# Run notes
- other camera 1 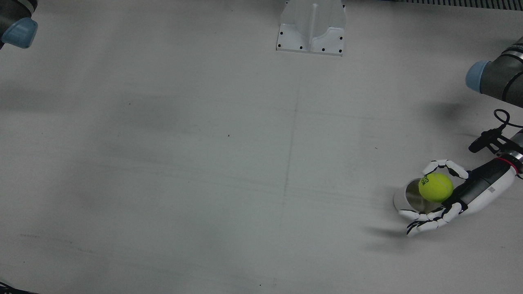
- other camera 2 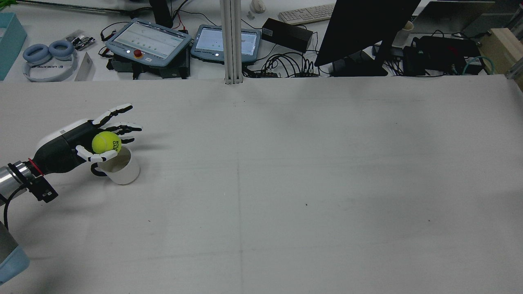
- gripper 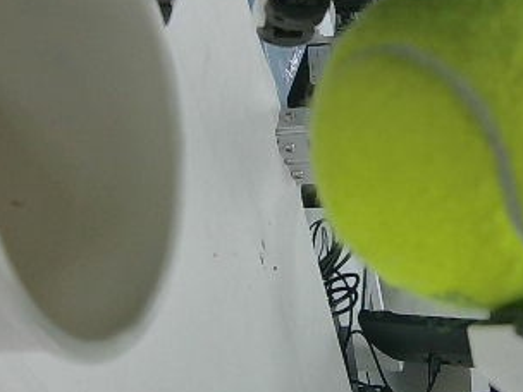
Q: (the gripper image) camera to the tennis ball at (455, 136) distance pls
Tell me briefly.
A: Maybe 10.2 cm.
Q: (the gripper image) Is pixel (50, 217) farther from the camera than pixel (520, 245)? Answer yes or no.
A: Yes.
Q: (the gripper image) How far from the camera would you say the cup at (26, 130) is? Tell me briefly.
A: 20.8 cm.
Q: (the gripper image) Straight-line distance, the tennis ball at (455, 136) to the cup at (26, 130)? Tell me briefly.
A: Straight line: 13.5 cm.
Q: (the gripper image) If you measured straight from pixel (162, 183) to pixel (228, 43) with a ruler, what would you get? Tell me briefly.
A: 35.8 cm or so.
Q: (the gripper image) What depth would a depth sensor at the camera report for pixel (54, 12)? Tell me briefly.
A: About 19.0 cm from the camera.
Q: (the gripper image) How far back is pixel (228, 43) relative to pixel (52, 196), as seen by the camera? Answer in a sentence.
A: My estimate is 34.0 cm.
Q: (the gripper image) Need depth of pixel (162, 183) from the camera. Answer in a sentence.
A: That's 20.5 cm.
